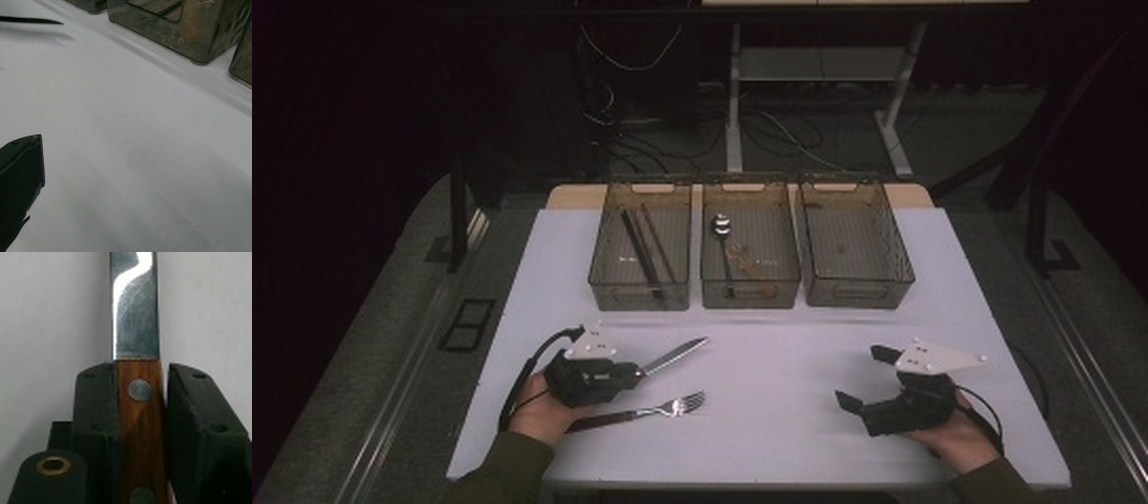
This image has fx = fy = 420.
Please give distance of point (131,264) from the knife near (135,287). (in inches)
0.3 in
Please give distance of point (251,272) from point (164,452).
a. 2.3 in
b. 1.0 in
c. 3.5 in
d. 1.5 in
c.
Please give distance of point (108,441) from point (200,366).
a. 2.6 in
b. 4.7 in
c. 1.4 in
a.
Please give distance of point (29,322) from point (41,328). (in inches)
0.2 in
